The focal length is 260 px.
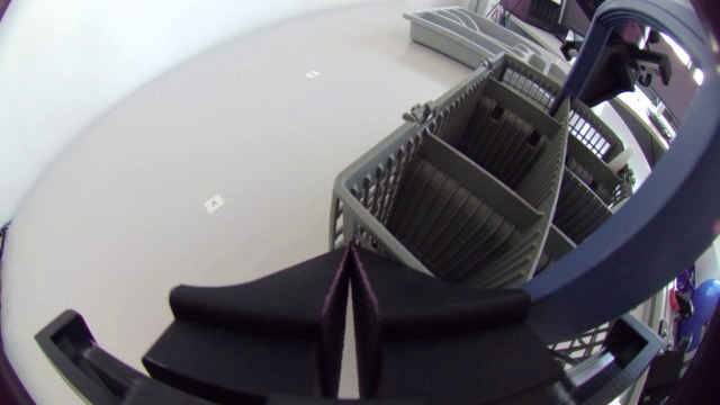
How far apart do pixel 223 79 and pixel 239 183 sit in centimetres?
22.4

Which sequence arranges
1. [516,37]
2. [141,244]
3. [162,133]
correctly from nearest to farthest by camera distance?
[141,244]
[162,133]
[516,37]

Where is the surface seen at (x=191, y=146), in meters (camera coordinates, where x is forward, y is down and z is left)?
(0.256, -0.043, 0.185)

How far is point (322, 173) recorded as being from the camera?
0.238 m

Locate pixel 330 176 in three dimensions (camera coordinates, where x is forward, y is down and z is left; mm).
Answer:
(237, -7, 18)

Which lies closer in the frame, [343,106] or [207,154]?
[207,154]

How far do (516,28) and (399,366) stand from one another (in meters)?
1.430

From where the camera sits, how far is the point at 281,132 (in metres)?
0.271

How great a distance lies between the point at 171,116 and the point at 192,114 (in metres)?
0.041

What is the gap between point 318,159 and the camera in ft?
0.818

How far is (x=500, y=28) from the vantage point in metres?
0.485

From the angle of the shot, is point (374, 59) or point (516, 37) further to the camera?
point (516, 37)

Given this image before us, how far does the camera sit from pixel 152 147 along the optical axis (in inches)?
10.05

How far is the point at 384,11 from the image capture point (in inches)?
23.04

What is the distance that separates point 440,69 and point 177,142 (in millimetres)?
410

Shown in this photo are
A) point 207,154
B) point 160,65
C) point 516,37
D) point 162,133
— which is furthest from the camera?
point 516,37

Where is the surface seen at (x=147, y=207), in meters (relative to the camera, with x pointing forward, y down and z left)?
(0.205, 0.025, 0.211)

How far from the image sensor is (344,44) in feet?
1.375

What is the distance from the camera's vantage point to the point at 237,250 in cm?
18.9

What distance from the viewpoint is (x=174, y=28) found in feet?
1.121

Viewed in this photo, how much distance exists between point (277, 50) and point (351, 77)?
0.170 metres

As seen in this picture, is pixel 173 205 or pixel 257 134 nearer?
pixel 173 205

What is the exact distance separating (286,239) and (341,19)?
539 mm
